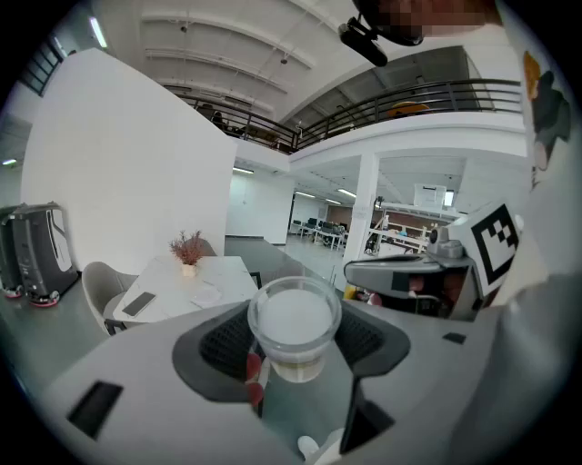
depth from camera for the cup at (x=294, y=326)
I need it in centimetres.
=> Around 9 centimetres.
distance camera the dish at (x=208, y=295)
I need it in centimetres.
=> Around 57 centimetres.
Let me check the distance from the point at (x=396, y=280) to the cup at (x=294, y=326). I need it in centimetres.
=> Around 10 centimetres.
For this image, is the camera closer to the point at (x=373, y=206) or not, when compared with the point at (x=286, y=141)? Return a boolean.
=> True
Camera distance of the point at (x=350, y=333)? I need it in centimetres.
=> Around 8 centimetres.
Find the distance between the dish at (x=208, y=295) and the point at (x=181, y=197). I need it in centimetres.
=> Around 144 centimetres.
